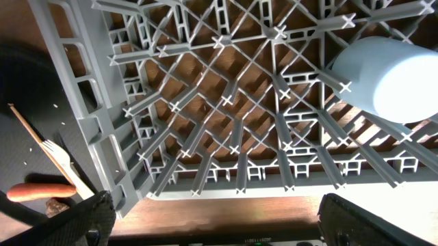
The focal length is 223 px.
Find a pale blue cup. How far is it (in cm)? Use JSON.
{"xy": [386, 75], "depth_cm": 17.3}
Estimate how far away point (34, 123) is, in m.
0.375
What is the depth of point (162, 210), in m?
0.403
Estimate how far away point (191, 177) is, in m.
0.361
